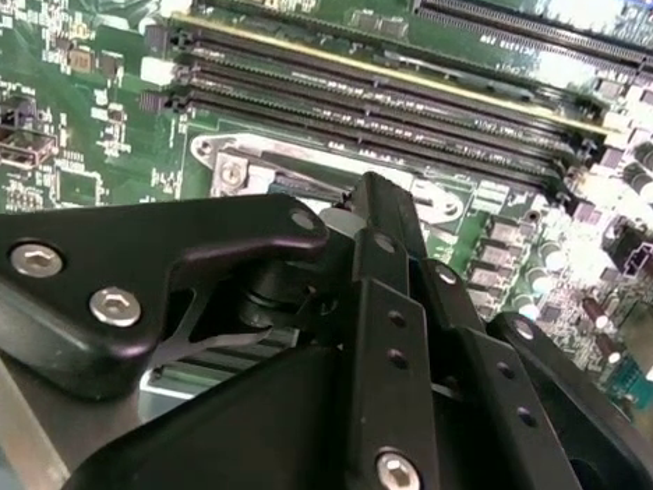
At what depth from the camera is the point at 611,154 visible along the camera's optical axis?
17.8 cm

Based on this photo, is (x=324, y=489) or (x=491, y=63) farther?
(x=491, y=63)

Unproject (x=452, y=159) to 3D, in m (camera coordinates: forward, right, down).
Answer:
(0.196, 0.045, -0.030)

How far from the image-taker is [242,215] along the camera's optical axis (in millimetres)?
107

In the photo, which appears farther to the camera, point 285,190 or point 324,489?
point 285,190

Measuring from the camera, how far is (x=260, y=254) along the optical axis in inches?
4.08

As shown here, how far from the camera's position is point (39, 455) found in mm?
69

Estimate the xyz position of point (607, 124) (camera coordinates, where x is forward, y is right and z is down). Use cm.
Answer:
(17.0, 8.8, -3.8)

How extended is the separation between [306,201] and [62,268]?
0.433ft

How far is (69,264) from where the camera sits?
7.7 centimetres

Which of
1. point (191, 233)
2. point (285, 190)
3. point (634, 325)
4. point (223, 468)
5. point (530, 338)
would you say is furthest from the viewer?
point (634, 325)

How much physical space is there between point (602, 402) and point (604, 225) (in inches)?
4.87

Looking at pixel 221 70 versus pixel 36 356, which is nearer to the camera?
pixel 36 356

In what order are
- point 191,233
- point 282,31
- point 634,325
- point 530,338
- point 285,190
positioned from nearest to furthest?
1. point 191,233
2. point 530,338
3. point 282,31
4. point 285,190
5. point 634,325

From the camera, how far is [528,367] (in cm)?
11.1

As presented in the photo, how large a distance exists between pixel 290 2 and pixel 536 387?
0.14 meters

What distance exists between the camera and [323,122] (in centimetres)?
19.2

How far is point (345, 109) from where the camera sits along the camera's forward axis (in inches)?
7.43

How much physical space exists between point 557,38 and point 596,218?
0.245 ft

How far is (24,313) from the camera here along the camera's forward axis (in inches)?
2.71

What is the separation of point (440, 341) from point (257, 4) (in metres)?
0.13

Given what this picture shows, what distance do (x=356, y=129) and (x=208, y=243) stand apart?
0.11 m

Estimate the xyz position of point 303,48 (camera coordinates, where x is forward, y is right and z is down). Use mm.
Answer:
(151, -6, -54)
